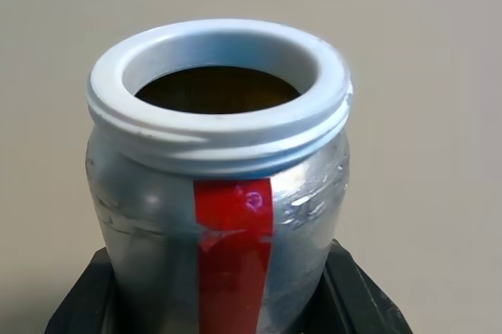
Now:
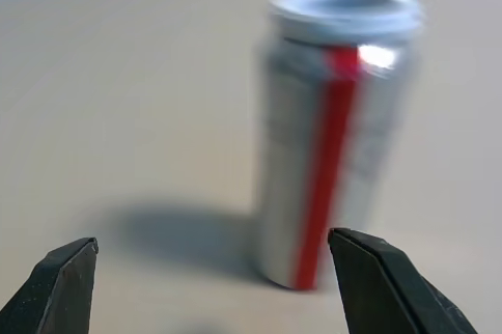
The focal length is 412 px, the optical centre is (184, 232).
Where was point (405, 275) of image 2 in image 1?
on the gripper
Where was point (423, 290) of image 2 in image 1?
on the gripper
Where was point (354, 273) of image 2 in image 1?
on the gripper
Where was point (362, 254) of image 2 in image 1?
on the gripper
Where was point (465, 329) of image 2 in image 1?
on the gripper
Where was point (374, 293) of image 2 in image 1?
on the gripper
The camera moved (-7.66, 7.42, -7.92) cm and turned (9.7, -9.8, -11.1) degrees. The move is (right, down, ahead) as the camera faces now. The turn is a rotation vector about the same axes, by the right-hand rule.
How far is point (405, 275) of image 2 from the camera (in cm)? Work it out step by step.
Same point in image 1: it moves with the camera, so can't triangulate
Depth by eye ≈ 8.7 cm
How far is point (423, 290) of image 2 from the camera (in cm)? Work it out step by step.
Same point in image 1: it moves with the camera, so can't triangulate
Depth by eye ≈ 8.2 cm
